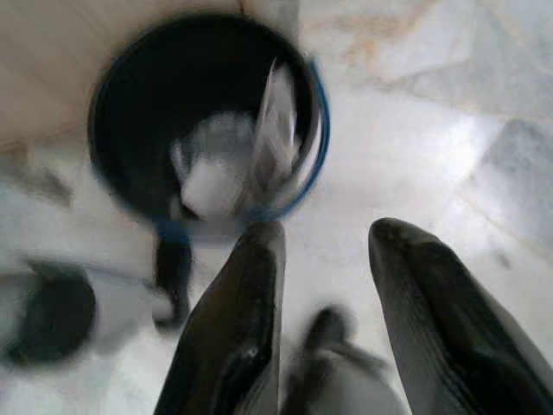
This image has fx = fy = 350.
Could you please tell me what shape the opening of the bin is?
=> The opening of the bin is round.
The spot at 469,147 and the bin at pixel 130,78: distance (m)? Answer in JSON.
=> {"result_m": 0.603}
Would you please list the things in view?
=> Bin, whitish rubbish, gripper fingers, blurry grey-and-black objects, marbled floor
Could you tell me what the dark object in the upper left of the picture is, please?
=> It is a black bin with some whitish rubbish inside.
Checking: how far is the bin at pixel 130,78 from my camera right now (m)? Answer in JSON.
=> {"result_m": 0.497}
